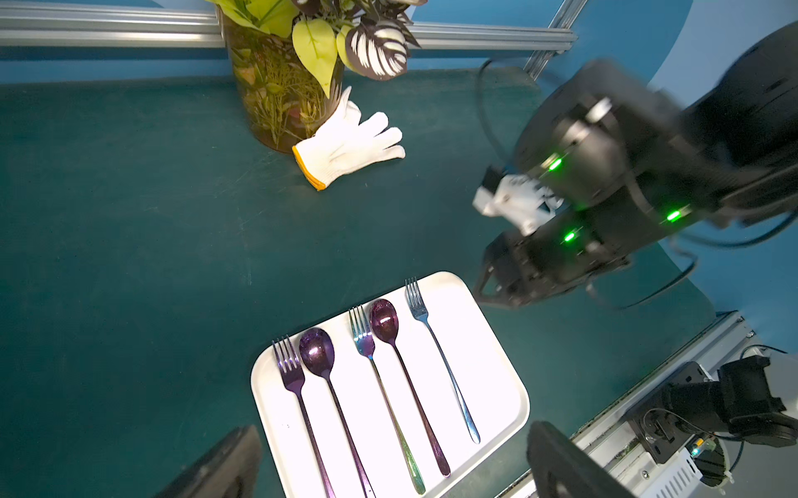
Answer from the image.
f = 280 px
Question: how far do I still have to push forward to be even with the tray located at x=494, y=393
Roughly is fine.
Answer: 201 mm

Question: Based on the wrist camera, what up or down move of the end effector aligns it with the white glove? Roughly is fine.
Answer: 49 mm up

Question: How far across, left or right, is the vase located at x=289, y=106 from the jaws? Roughly is fine.
Answer: 140 mm to the left

Question: Does the tray appear on the right-hand side relative to the gripper? (Y/N)
Answer: Y

Question: Point the gripper at the vase: going by the camera picture, up or down?
Answer: up

Question: How much further along its pointing direction must the tool tip go to reach the level of the white glove? Roughly is fine.
Answer: 413 mm

Question: What is the depth gap between the gripper fingertips and the vase, along the approach direction only? Roughly is fine.
Answer: 365 mm

